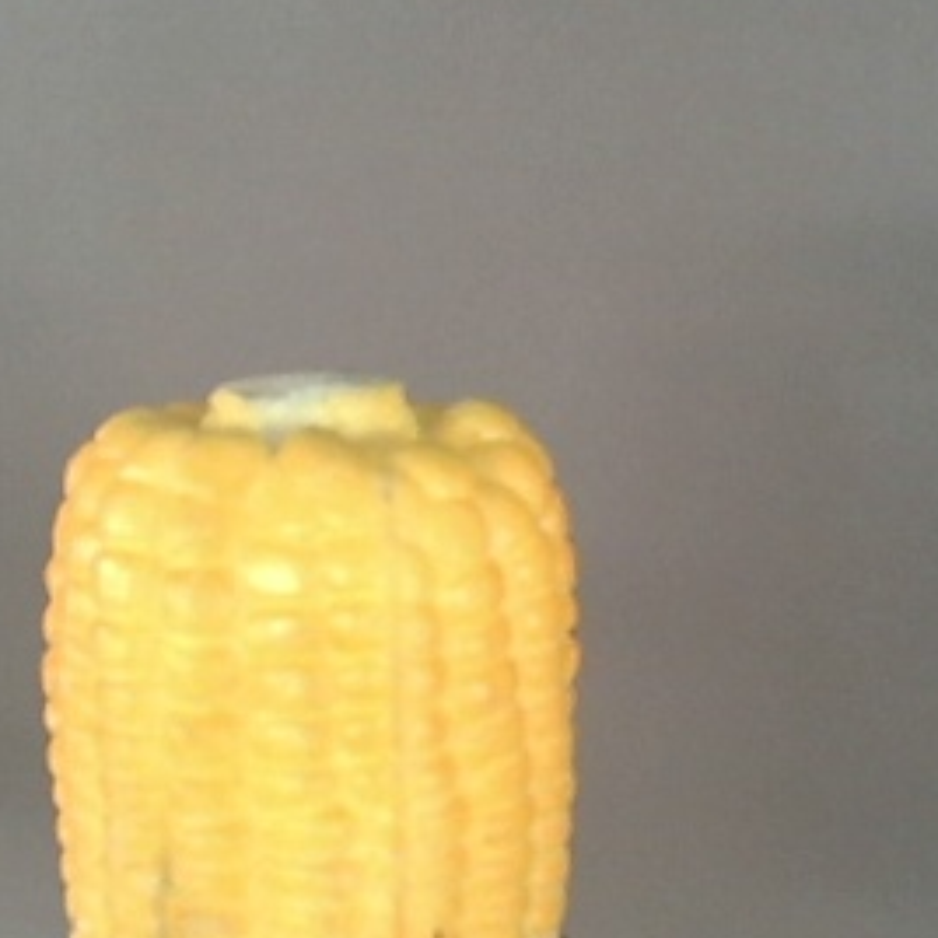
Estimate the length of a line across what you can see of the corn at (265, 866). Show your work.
True size ≈ 4.7 cm
Edge pixels: (64, 866), (565, 866)
Size in pixels = 565 − 64 = 501 px
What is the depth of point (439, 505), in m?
0.115
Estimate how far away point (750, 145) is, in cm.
35.5
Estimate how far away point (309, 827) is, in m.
0.114
